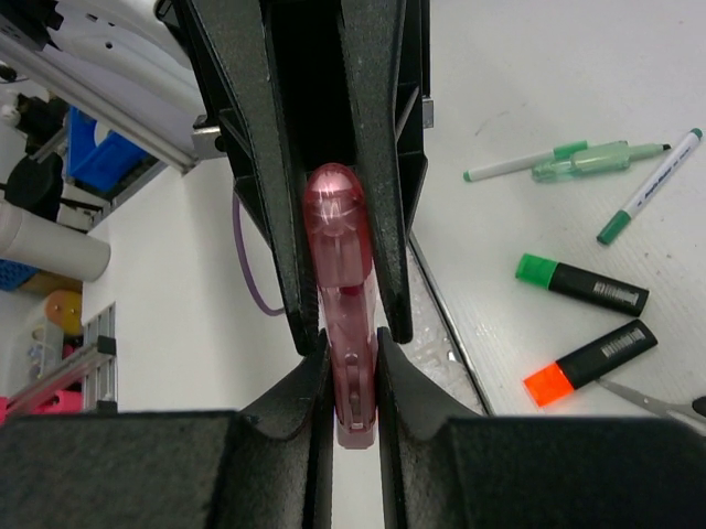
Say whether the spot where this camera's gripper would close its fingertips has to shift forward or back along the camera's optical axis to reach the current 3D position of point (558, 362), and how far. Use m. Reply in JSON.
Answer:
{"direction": "forward", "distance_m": 0.208}

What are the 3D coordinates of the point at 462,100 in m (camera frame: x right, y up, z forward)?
(0.120, 0.202, 0.513)

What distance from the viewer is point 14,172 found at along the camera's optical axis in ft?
5.501

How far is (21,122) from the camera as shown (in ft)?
3.975

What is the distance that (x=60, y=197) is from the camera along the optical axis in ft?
5.503

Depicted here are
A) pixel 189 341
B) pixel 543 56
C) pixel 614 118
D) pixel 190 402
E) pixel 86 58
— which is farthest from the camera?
pixel 189 341

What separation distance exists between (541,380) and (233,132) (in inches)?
12.88

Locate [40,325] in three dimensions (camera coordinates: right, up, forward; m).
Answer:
(-1.557, -0.264, 2.076)

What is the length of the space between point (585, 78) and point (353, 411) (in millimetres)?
464

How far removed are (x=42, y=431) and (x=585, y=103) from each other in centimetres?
50.6

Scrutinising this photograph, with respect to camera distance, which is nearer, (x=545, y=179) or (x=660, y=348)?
(x=660, y=348)

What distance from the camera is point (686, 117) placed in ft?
1.249

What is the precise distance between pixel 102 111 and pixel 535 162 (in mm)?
607

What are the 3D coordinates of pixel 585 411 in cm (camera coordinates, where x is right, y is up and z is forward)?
(18.0, -11.3, 34.7)

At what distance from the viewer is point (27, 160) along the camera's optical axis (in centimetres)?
167.7

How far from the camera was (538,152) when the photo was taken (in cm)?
43.3

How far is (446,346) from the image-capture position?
41.8cm

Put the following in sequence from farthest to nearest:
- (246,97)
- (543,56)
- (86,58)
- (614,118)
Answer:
(543,56), (614,118), (86,58), (246,97)

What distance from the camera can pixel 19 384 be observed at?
200.5 cm

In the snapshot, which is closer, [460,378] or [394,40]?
[394,40]

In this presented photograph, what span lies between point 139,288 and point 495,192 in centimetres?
58.4

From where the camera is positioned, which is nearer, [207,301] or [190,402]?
[190,402]

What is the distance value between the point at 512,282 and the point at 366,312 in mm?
340

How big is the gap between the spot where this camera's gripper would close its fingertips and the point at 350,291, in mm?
56

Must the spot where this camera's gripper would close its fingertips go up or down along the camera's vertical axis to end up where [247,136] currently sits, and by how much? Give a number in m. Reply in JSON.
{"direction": "up", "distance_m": 0.044}

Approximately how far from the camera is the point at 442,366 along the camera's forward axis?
1.353 ft

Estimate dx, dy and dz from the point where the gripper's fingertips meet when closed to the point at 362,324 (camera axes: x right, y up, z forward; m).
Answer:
(0.002, 0.005, -0.047)
